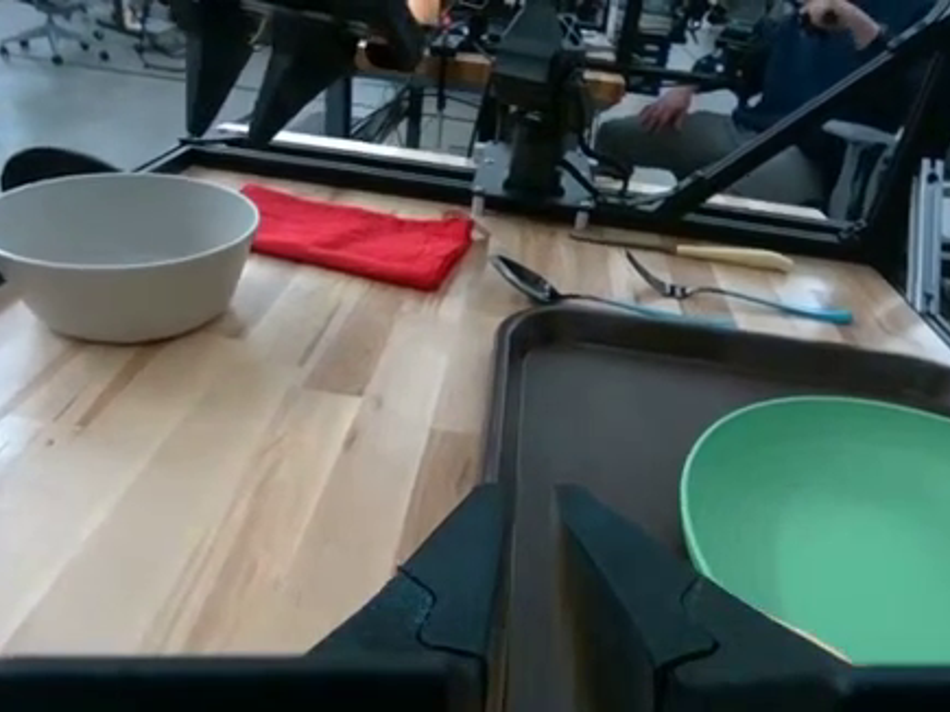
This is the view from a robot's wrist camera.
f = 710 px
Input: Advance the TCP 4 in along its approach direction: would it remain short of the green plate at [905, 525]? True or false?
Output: true
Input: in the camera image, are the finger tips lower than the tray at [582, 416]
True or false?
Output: true
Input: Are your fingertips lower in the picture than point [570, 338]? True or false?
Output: true
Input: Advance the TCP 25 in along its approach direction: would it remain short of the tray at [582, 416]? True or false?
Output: false
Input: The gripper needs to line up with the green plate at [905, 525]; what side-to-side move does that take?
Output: right 22.2 cm
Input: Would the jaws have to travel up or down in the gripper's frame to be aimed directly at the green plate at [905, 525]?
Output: down
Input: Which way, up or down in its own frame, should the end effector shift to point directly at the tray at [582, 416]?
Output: down
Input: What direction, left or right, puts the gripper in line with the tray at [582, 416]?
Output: right
